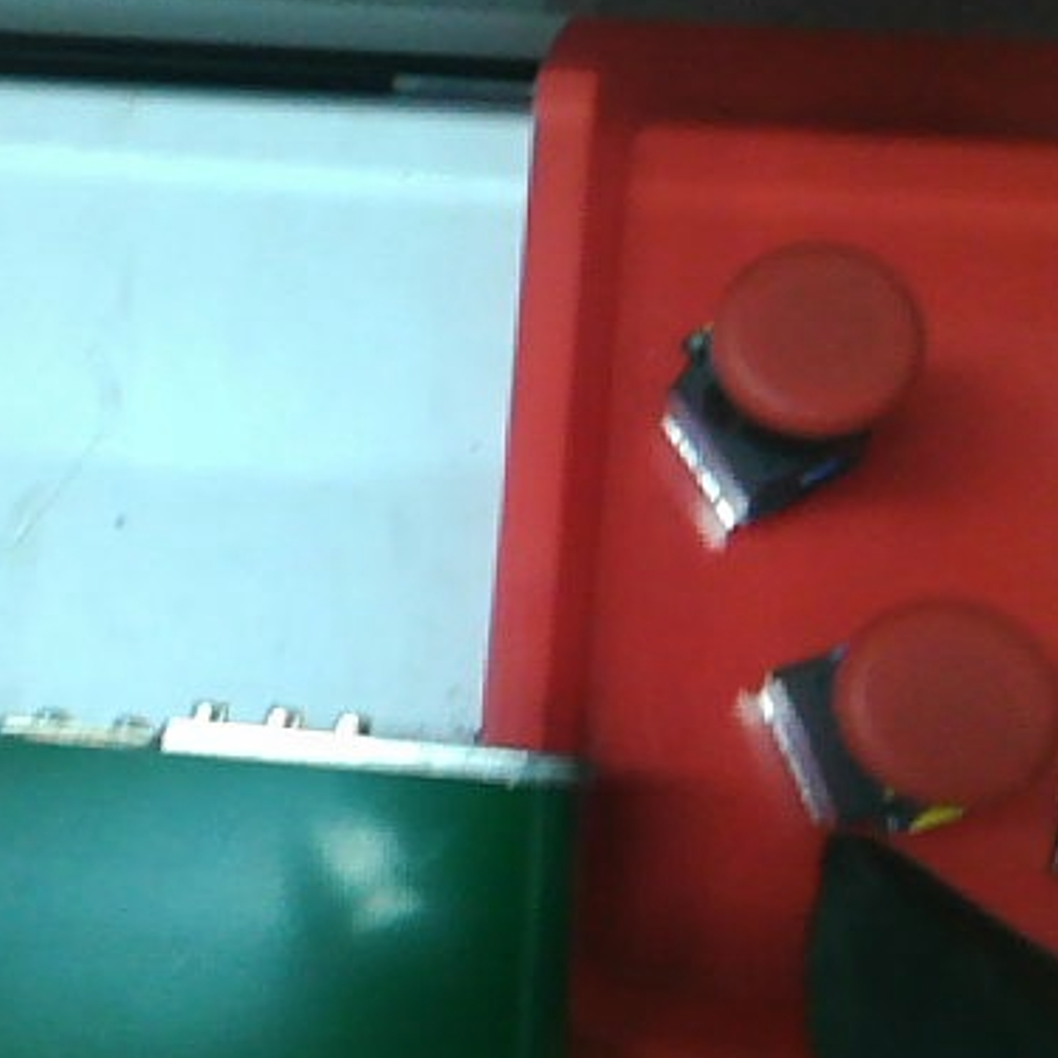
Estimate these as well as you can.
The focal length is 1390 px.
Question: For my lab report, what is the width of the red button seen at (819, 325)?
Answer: 3.7cm.

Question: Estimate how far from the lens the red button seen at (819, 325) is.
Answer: 25.6cm.

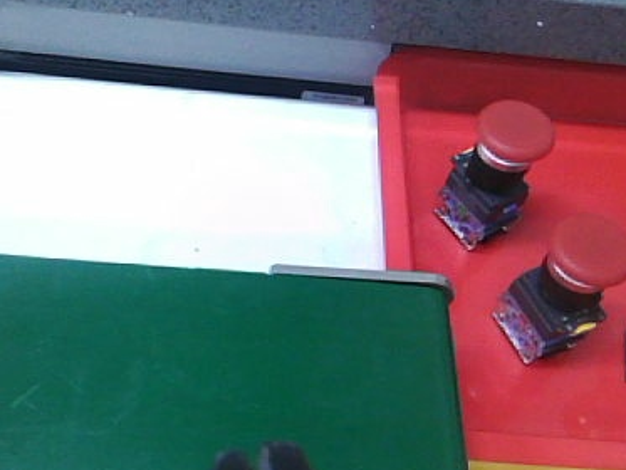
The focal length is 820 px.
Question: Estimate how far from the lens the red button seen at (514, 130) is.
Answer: 39.4cm.

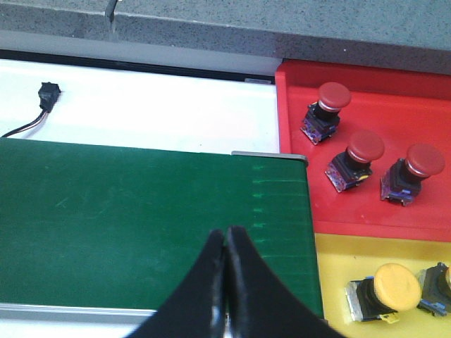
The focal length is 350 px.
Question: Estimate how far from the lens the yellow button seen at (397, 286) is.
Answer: 28.3cm.

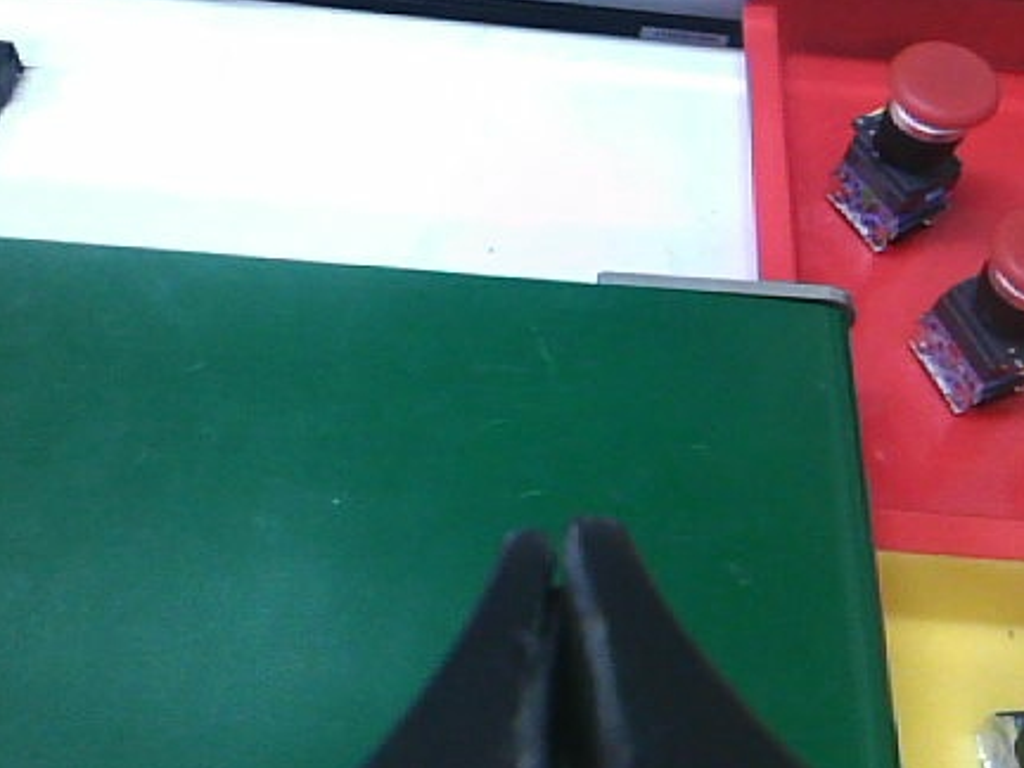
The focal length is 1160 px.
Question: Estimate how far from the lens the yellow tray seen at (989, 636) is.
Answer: 37.0cm.

